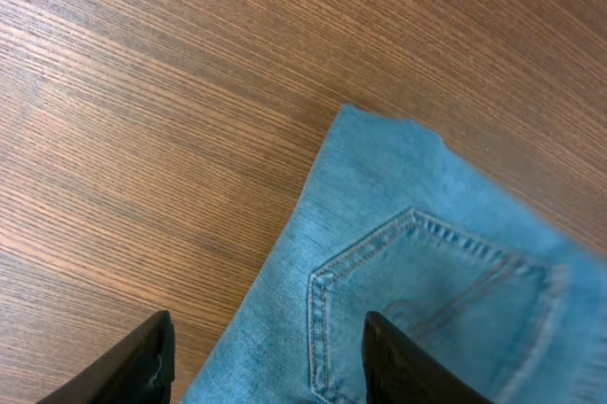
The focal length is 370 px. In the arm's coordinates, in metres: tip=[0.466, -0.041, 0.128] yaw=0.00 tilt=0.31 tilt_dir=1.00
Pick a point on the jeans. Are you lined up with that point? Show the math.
Jeans: pixel (410, 243)
Where the gripper would land: (232, 210)
Gap right in the picture ≈ 0.120 m
Gap up in the picture ≈ -0.027 m
Picture right, in the arm's axes = (cos(yaw), sin(yaw)) = (cos(0.00), sin(0.00)) = (1.000, 0.000)
Picture up, in the arm's axes = (-sin(yaw), cos(yaw)) = (0.000, 1.000)
Move = gap right × picture right + gap up × picture up = 0.120 × (1.000, 0.000) + (-0.027) × (0.000, 1.000) = (0.120, -0.027) m
Goal = tip + move = (0.466, -0.041) + (0.120, -0.027) = (0.586, -0.068) m
Distance to move = √(0.120² + (-0.027)²) = 0.123 m
Lined up (within 0.02 m)? 0.123 ≥ 0.02, so no
